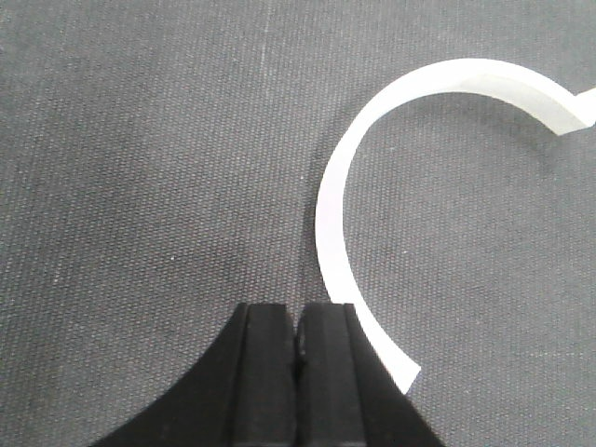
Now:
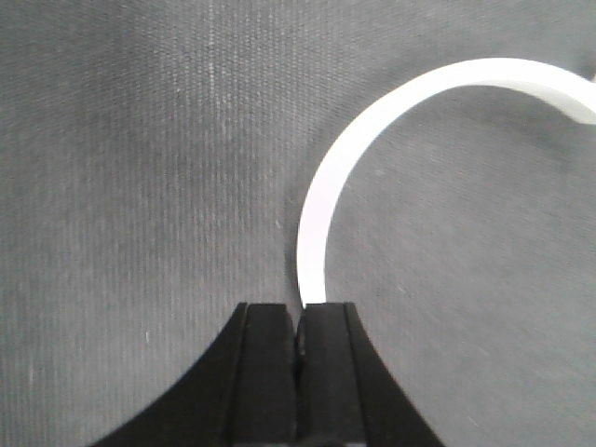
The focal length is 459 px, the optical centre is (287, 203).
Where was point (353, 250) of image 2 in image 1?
[366, 212]
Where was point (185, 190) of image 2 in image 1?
[228, 140]
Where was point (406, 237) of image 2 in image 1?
[412, 207]
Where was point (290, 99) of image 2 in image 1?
[323, 80]
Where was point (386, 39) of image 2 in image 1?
[403, 49]
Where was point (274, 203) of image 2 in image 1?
[301, 162]
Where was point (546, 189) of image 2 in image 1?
[530, 185]
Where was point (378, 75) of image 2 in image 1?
[395, 74]
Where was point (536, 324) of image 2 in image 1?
[527, 305]
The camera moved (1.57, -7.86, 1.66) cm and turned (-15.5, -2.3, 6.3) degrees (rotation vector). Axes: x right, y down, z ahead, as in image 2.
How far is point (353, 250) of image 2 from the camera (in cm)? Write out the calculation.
Same point in image 1: (366, 212)
Lens distortion: small
With the camera's turn undone = (366, 212) rotated by (15.5, 2.3, -6.3) degrees = (382, 75)
Parallax in y = 75 − 250 = -175 px
Pixels from centre = 75 − 203 = -128 px
Depth = (focal length × move down − pixels from centre × move ahead) ÷ parallax = (459 × (-7.86) − (-128) × 1.66) ÷ (-175) = (-3607.74 − (-212.48)) ÷ (-175) = -3395.26 ÷ (-175) = 19.4 cm
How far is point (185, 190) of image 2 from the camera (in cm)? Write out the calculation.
Same point in image 1: (228, 140)
Lens distortion: small
With the camera's turn undone = (228, 140) rotated by (15.5, 2.3, -6.3) degrees = (229, 13)
Parallax in y = 13 − 190 = -177 px
Pixels from centre = 13 − 203 = -190 px
Depth = (focal length × move down − pixels from centre × move ahead) ÷ parallax = (459 × (-7.86) − (-190) × 1.66) ÷ (-177) = (-3607.74 − (-315.4)) ÷ (-177) = -3292.34 ÷ (-177) = 18.6 cm
